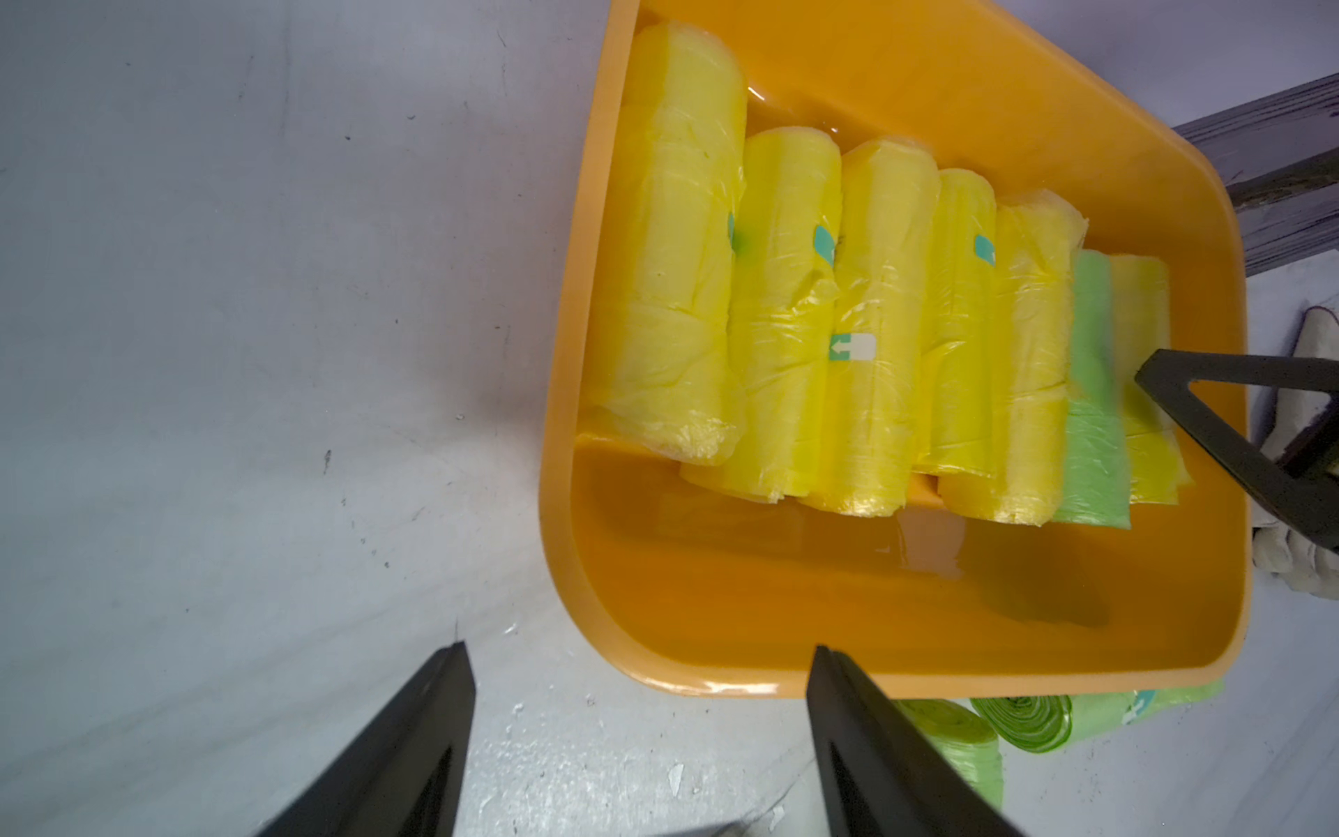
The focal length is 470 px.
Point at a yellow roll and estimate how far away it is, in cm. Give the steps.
Pixel: (788, 222)
Opposite edges: (744, 495), (816, 129)
Span in the image = √((816 − 744)² + (495 − 129)²) = 373 px
Actual span ≈ 13.0 cm
Depth = focal length × actual span / span in the image = 470 × 13.0 / 373 = 16.4 cm
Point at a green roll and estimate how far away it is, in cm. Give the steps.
Pixel: (1095, 503)
Opposite edges: (1091, 524), (1111, 273)
Span in the image = √((1111 − 1091)² + (524 − 273)²) = 252 px
Actual span ≈ 12.8 cm
Depth = focal length × actual span / span in the image = 470 × 12.8 / 252 = 23.9 cm
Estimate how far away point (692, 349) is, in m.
0.149
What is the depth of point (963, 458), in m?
0.197
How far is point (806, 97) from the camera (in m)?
0.225
